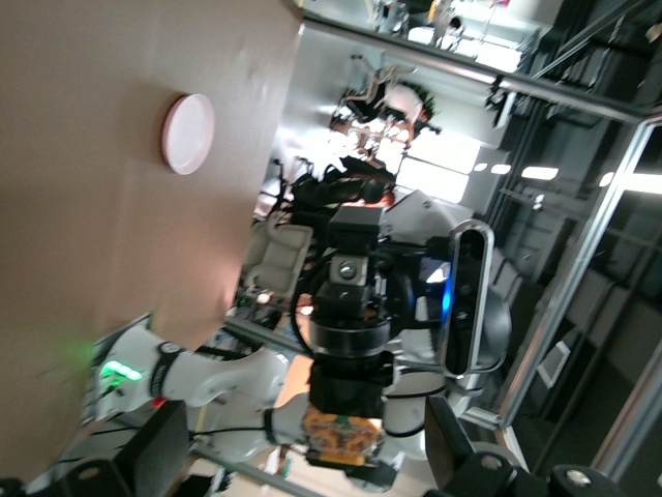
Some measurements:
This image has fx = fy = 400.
(1) How far laterally do the gripper fingers have to travel to be aligned with the switch at pixel [337, 440]? Use meters. Return JSON. Count right as positive.
Solution: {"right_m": 0.013}
(2) distance camera the switch at pixel [337, 440]
Use meters. Return JSON.
Solution: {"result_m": 0.339}
